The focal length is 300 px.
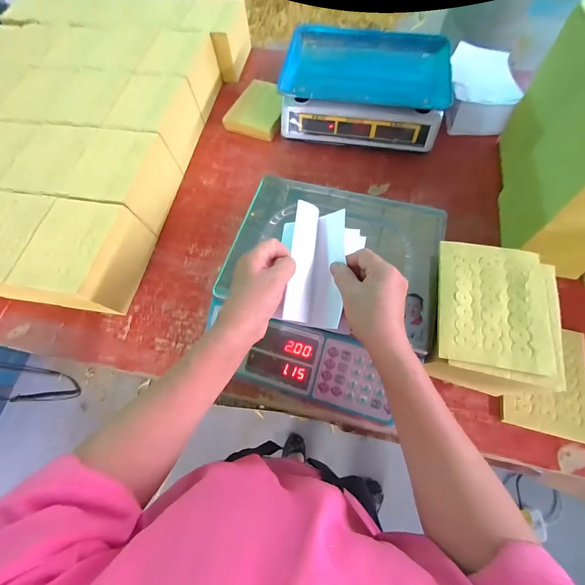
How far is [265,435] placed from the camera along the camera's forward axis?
119.2 cm

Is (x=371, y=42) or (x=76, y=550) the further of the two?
(x=371, y=42)

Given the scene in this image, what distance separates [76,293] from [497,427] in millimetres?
619

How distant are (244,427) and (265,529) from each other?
105.5cm

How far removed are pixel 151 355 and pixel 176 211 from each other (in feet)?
0.940

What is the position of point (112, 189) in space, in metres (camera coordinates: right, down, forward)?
(-0.295, -0.168, 0.487)

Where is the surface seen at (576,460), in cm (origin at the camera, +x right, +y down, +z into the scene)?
(37.8, 22.4, 39.6)

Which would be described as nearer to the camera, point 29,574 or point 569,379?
point 29,574

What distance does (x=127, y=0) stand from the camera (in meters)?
0.722

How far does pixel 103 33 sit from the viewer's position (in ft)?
2.245

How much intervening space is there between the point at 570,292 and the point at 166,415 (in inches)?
25.01

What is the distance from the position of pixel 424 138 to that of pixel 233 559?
2.257ft

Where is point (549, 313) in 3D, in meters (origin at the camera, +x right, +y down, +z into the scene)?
(0.305, 0.025, 0.354)

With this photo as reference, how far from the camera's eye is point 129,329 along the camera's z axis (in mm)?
505

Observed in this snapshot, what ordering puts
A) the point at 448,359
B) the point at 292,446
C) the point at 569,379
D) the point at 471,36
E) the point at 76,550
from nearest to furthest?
1. the point at 76,550
2. the point at 448,359
3. the point at 569,379
4. the point at 292,446
5. the point at 471,36

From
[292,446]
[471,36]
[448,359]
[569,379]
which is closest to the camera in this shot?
[448,359]

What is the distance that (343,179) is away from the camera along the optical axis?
621mm

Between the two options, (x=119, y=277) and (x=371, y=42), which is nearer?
(x=119, y=277)

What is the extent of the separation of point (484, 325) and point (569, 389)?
21.0cm

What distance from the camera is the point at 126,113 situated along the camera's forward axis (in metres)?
0.570

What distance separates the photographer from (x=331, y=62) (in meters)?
0.613

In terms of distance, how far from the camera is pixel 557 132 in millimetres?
440

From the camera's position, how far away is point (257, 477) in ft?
0.915
